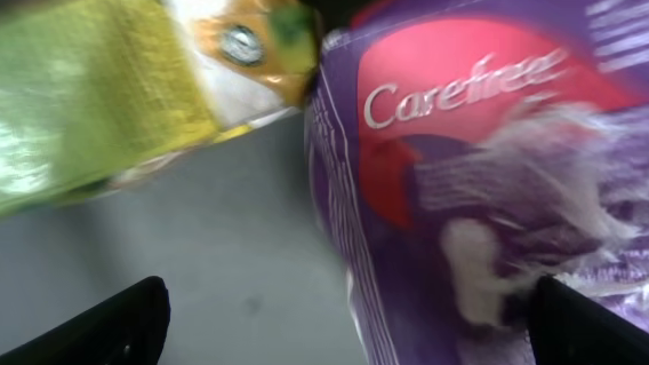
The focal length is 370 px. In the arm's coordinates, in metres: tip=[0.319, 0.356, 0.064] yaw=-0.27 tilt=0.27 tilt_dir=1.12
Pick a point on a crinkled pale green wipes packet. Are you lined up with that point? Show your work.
Crinkled pale green wipes packet: at (103, 80)
Spot straight below the gripper: (333, 232)
Offset right in the image ≈ -0.052 m
Offset up in the image ≈ 0.053 m
Image right, in the arm's axes = (cos(yaw), sin(yaw)) = (cos(-0.27), sin(-0.27)) = (0.964, -0.267)
Image up, in the arm's axes = (-sin(yaw), cos(yaw)) = (0.267, 0.964)
Move = offset right × image right + offset up × image up = -0.052 × (0.964, -0.267) + 0.053 × (0.267, 0.964) = (-0.036, 0.065) m
Target = tip + move = (0.319, 0.356) + (-0.036, 0.065) = (0.283, 0.421) m
Distance to move = √((-0.036)² + 0.065²) = 0.074 m
Lined up (within 0.02 m)? 0.074 ≥ 0.02, so no
